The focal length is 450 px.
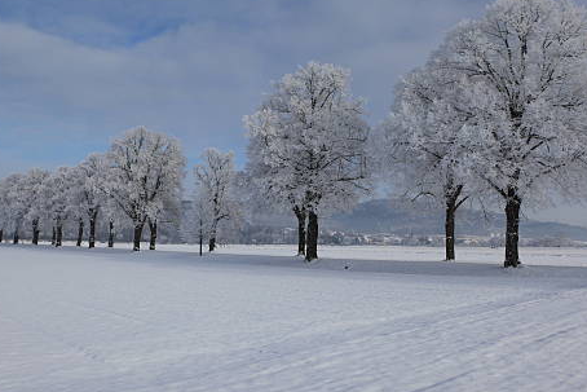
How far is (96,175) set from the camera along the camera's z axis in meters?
56.5

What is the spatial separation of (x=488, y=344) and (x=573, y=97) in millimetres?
21211

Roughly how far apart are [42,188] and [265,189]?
187 ft

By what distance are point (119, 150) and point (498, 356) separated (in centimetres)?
4985

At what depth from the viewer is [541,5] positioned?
82.9 feet

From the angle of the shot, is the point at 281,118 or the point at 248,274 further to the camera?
the point at 281,118

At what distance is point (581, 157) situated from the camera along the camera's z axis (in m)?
24.3

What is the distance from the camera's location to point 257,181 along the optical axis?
105ft

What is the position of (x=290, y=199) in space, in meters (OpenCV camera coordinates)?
(-0.26, 0.26, 31.62)

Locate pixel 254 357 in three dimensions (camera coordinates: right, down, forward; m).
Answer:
(-0.67, 2.70, 7.62)

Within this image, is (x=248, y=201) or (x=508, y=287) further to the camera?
(x=248, y=201)

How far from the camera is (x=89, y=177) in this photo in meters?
55.8

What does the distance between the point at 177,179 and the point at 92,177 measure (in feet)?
38.2

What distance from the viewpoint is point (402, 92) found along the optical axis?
30663 mm

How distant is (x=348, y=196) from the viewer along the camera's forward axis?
3245 cm

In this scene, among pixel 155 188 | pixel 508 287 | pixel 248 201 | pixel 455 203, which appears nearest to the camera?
pixel 508 287

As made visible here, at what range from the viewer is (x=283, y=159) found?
3099 cm

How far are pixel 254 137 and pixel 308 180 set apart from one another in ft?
18.5

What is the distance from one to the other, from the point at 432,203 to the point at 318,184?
7.69 m

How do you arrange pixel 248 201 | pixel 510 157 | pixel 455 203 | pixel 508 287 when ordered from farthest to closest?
pixel 248 201 > pixel 455 203 > pixel 510 157 > pixel 508 287

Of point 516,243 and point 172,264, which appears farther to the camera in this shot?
point 172,264

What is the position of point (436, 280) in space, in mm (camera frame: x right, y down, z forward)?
(6819, 4018, 22177)

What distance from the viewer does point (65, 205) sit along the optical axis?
68928 millimetres
